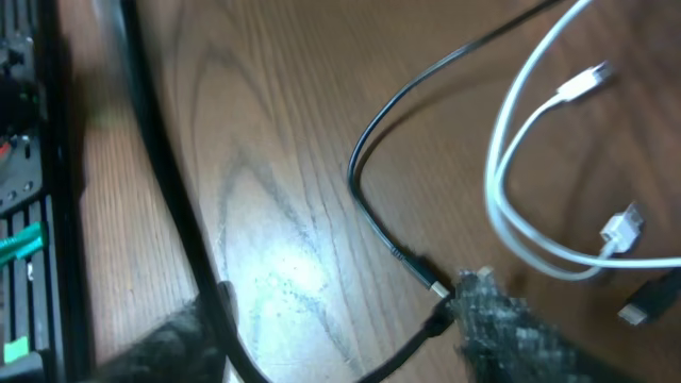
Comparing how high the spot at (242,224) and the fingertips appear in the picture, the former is higher.
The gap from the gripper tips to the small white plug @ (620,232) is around 17.8 centimetres.
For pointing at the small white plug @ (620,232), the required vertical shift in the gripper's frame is down.
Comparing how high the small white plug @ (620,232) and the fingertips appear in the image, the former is higher.
